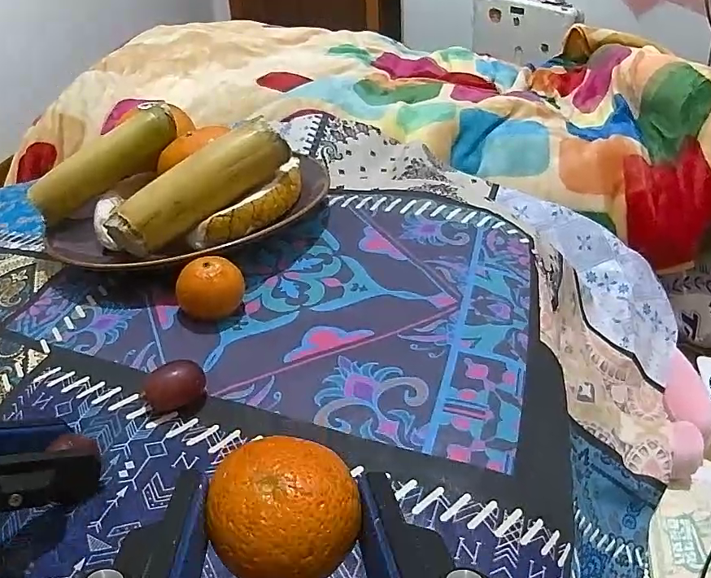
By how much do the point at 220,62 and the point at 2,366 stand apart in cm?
73.4

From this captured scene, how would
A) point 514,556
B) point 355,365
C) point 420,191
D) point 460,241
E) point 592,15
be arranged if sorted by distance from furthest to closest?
point 592,15
point 420,191
point 460,241
point 355,365
point 514,556

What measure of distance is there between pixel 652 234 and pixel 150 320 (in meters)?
0.502

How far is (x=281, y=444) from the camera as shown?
10.6 centimetres

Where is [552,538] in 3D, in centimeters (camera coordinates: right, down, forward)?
(7.3, 8.4, 15.3)

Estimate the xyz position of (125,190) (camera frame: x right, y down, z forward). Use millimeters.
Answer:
(-152, -71, 311)

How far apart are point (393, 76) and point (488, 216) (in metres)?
0.682

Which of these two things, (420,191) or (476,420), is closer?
(476,420)

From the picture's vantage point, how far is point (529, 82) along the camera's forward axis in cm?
94.7

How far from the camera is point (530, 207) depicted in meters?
0.505

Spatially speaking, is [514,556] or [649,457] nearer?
[514,556]

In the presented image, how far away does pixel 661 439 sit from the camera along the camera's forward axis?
0.354 metres

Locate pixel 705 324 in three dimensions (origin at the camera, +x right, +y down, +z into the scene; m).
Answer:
(0.419, 0.022, 0.491)

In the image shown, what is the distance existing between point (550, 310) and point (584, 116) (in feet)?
2.009

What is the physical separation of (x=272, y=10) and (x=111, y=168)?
2.645 m

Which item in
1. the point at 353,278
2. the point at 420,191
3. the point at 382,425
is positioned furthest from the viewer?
the point at 420,191

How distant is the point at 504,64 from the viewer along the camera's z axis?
1.017 m

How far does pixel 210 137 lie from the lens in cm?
30.5

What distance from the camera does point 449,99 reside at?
0.659 metres

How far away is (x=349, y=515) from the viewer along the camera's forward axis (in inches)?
3.88

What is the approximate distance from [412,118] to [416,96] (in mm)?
106

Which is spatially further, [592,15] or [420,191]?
[592,15]

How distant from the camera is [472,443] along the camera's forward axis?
181 millimetres
